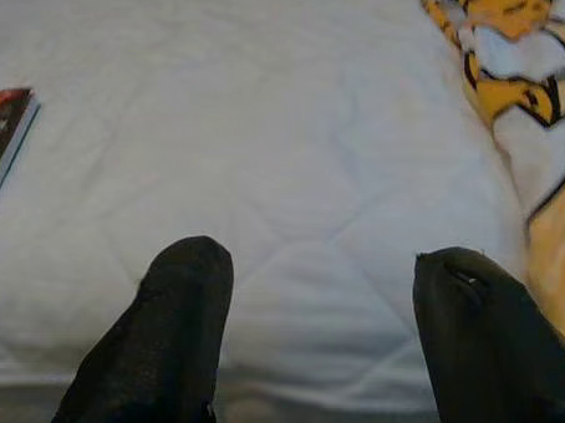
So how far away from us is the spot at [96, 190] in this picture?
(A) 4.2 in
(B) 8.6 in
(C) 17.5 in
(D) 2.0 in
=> C
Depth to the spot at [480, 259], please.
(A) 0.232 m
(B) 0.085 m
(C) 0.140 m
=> B
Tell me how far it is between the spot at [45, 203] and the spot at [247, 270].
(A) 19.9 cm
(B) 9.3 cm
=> A
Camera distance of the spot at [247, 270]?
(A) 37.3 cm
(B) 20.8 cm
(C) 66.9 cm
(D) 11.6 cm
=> A
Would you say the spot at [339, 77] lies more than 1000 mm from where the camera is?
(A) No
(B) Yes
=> A
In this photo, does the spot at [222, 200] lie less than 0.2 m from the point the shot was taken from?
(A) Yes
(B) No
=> B
